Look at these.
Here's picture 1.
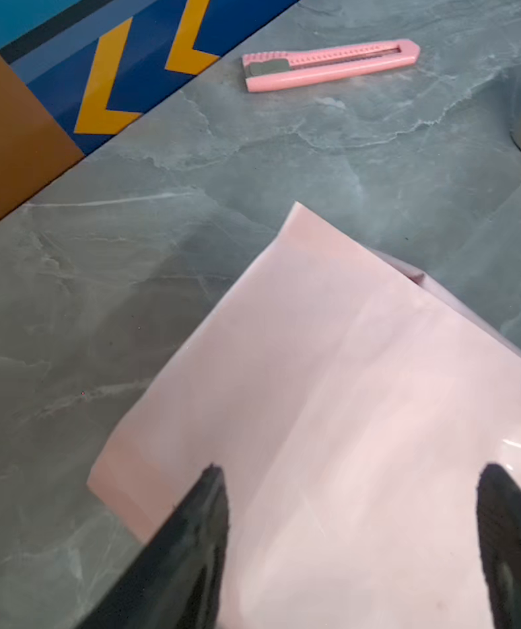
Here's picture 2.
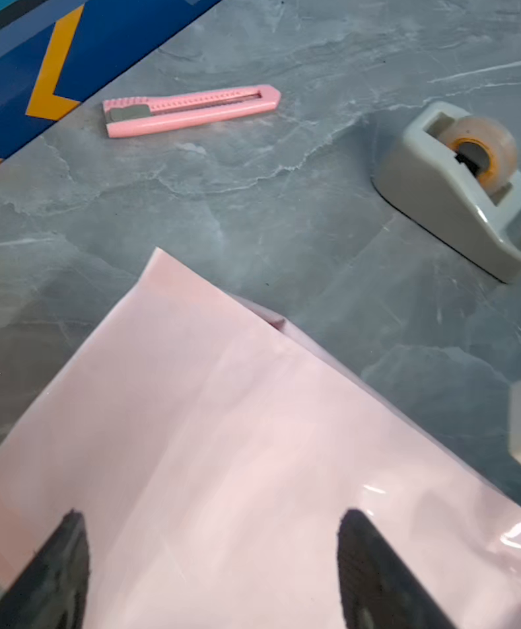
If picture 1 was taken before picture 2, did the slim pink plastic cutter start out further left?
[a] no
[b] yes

[a]

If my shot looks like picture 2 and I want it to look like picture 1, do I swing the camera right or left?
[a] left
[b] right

[a]

